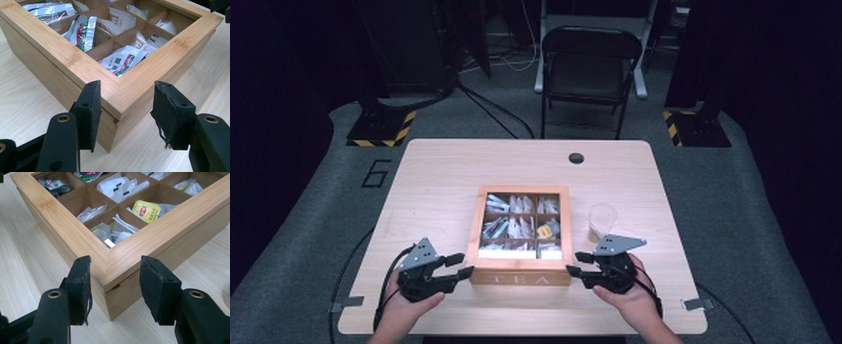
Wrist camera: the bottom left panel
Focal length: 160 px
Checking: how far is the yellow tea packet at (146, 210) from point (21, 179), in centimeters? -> 17.5 cm
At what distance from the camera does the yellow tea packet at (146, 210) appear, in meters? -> 0.195 m
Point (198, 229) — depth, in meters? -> 0.170 m
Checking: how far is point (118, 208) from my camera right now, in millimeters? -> 185 mm
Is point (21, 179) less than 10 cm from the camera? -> no
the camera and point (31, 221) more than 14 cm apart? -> yes
